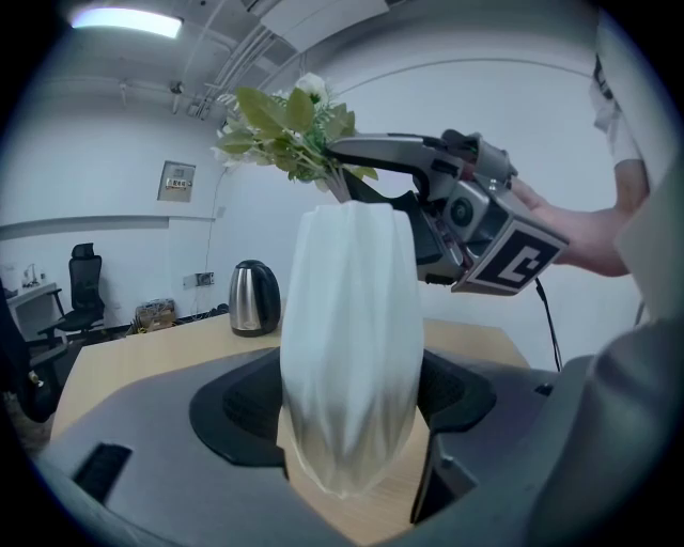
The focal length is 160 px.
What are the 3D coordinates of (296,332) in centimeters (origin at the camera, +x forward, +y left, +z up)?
(6.9, 2.1, -2.8)

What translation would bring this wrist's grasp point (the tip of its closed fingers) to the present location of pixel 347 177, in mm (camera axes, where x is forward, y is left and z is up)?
(13, 4, 132)

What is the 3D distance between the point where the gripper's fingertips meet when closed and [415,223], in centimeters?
10.0

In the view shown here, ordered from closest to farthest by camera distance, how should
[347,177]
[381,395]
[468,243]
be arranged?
[381,395]
[468,243]
[347,177]

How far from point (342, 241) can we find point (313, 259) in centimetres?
1.6

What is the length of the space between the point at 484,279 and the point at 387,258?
7.8 cm

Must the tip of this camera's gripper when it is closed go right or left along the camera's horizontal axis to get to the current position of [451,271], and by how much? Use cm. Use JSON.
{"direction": "right", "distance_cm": 6.8}

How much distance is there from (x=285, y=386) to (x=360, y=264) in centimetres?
7.0

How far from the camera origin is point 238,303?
0.37 metres

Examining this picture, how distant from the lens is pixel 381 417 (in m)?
0.06

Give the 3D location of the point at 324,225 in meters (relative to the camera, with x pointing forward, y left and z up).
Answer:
(0.077, 0.009, 0.023)

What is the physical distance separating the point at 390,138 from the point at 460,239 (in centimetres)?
8.4

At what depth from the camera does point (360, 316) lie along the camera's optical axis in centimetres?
6.7

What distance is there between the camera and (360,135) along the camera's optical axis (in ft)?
0.32

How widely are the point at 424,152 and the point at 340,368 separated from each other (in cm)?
14.1

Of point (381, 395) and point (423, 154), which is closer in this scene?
point (381, 395)

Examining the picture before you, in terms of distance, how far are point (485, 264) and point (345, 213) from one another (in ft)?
0.29

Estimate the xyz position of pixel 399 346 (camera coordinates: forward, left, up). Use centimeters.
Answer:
(6.6, -2.5, -3.3)

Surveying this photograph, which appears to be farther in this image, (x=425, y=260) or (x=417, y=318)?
(x=425, y=260)

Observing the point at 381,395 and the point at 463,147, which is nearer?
the point at 381,395

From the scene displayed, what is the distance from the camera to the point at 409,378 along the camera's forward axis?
64mm

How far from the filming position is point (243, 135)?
0.10 metres

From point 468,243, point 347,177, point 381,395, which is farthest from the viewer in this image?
point 347,177

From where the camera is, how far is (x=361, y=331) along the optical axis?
6.6 centimetres

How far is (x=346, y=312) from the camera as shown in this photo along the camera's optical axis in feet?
0.22

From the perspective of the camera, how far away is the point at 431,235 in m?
0.10
